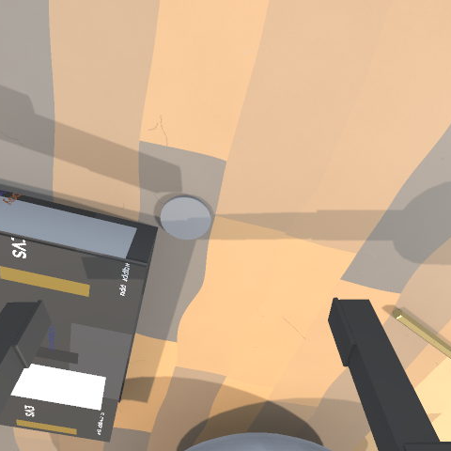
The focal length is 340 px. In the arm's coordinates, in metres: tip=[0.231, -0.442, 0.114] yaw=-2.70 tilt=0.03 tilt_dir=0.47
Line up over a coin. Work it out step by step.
Coin: pixel (185, 217)
Spot straight below the gripper: (197, 234)
Error right in the image ≈ -0.005 m
Error up in the image ≈ 0.009 m
Image right, in the arm's axes = (cos(yaw), sin(yaw)) = (cos(-2.70), sin(-2.70)) = (-0.904, -0.427)
Image up, in the arm's axes = (-sin(yaw), cos(yaw)) = (0.427, -0.904)
Move = error right * image right + error up * image up = -0.005 * (-0.904, -0.427) + 0.009 * (0.427, -0.904) = (0.008, -0.006) m
Goal = tip + move = (0.231, -0.442) + (0.008, -0.006) = (0.239, -0.448) m
Length of the move = sqrt(0.008^2 + (-0.006)^2) = 0.010 m
Lined up to begin with (within 0.02 m)? 0.010 < 0.02, so yes
